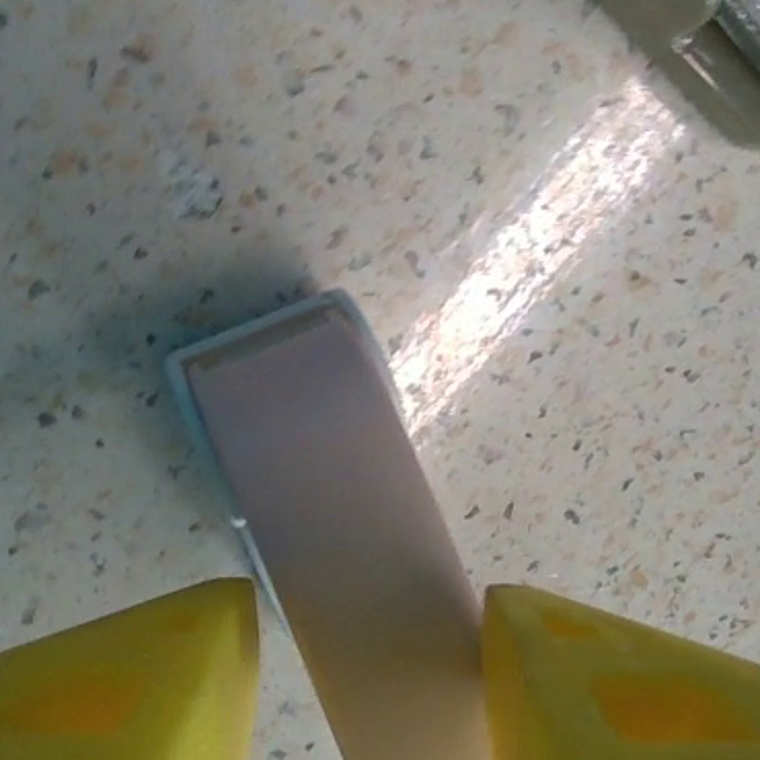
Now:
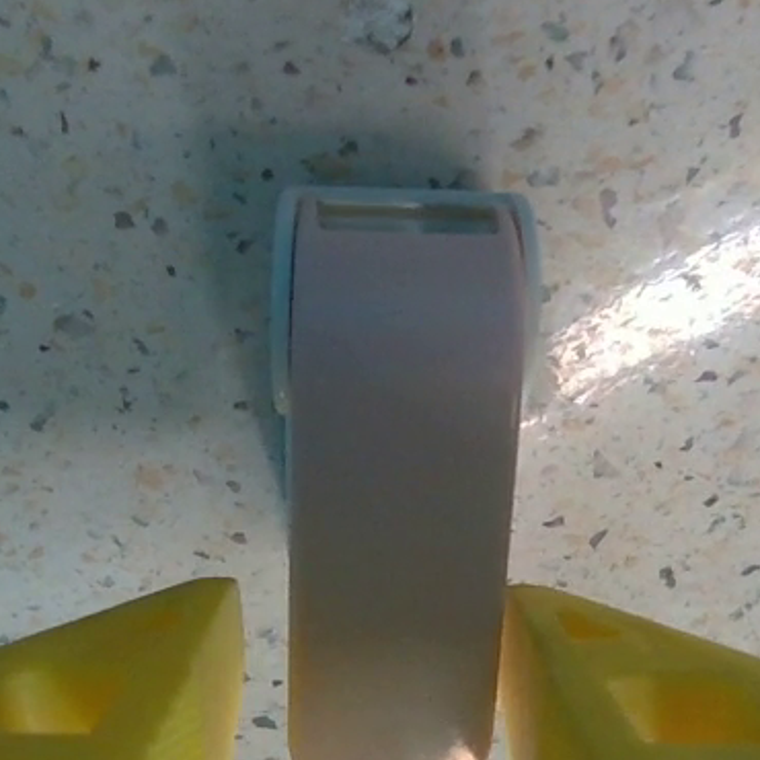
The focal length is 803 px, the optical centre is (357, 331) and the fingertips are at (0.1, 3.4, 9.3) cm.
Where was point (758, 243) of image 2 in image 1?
[529, 248]
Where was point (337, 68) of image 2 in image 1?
[177, 240]
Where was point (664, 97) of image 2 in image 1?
[422, 174]
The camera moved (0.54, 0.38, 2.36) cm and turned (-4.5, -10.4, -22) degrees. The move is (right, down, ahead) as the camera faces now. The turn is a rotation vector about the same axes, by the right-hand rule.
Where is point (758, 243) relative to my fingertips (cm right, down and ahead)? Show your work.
In image 1: (529, 248)
Lens distortion: small
Without the rotation = (529, 248) rotated by (4.5, 10.4, 22) degrees = (721, 283)
Parallax in y = 283 - 243 = 40 px
Pixels from centre = 283 - 331 = -48 px
Depth = (focal length * move down - pixels from centre * move ahead) / parallax = (803 * 0.38 - (-48) * 2.36) / 40 = (305.14 - (-113.28)) / 40 = 418.42 / 40 = 10.5 cm
Right of the camera = (x - centre x) * depth / focal length = (758 - 357) * 10.5 / 803 = 5.2 cm
Down from the camera = (y - centre y) * depth / focal length = (243 - 331) * 10.5 / 803 = -1.2 cm
From the fingertips = (right, down, depth) - fingertips = (5.2, -1.2, 10.5) - (0.1, 3.4, 9.3) = (5.1, -4.6, 1.2) cm
Between the fingers? no
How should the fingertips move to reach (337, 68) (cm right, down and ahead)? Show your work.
In image 1: (177, 240)
Lens distortion: small
Without the rotation = (177, 240) rotated by (4.5, 10.4, 22) degrees = (379, 146)
Parallax in y = 146 - 68 = 78 px
Pixels from centre = 146 - 331 = -185 px
Depth = (focal length * move down - pixels from centre * move ahead) / parallax = (803 * 0.38 - (-185) * 2.36) / 78 = (305.14 - (-436.6)) / 78 = 741.74 / 78 = 9.5 cm
Right of the camera = (x - centre x) * depth / focal length = (337 - 357) * 9.5 / 803 = -0.2 cm
Down from the camera = (y - centre y) * depth / focal length = (68 - 331) * 9.5 / 803 = -3.1 cm
From the fingertips = (right, down, depth) - fingertips = (-0.2, -3.1, 9.5) - (0.1, 3.4, 9.3) = (-0.3, -6.5, 0.2) cm
Between the fingers? no
